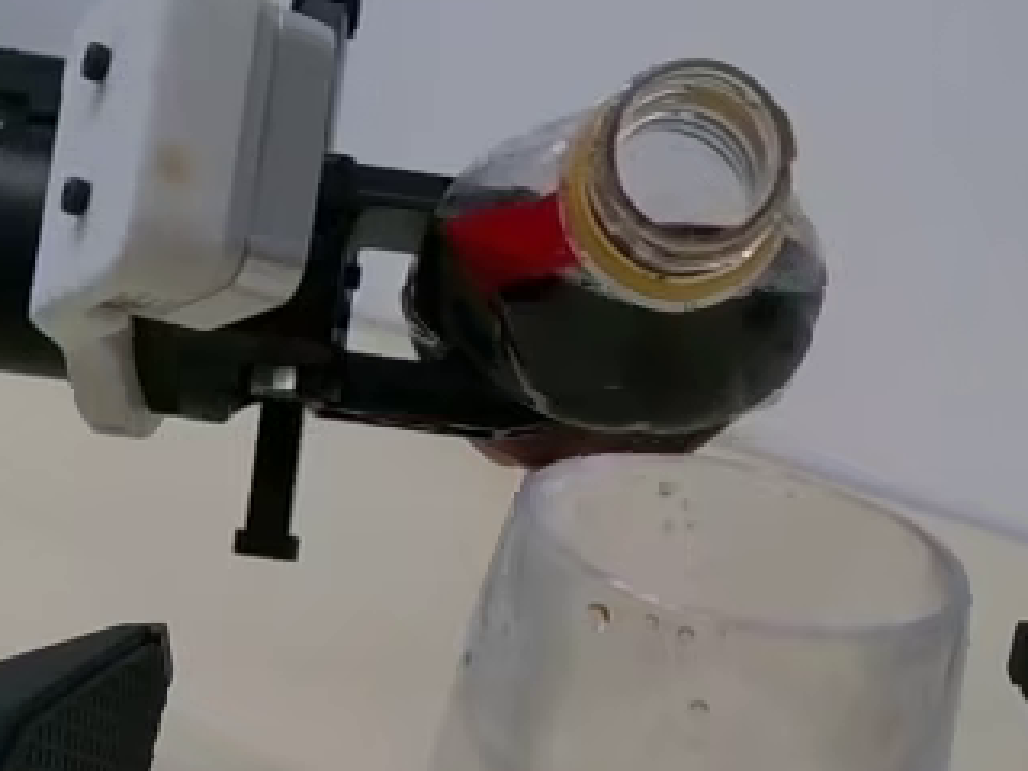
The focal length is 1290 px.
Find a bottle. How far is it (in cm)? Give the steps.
Location: (618, 261)
Edges: (548, 126), (707, 438)
Size in pixels = sqrt((707 - 548)^2 + (438 - 126)^2) = 350 px
Physical size: about 5.1 cm
Depth = focal length * physical size / size in pixels = 1290 * 5.1 / 350 = 18.8 cm
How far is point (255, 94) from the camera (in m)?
0.174
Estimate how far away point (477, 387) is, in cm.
22.0
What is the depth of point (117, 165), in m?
0.177
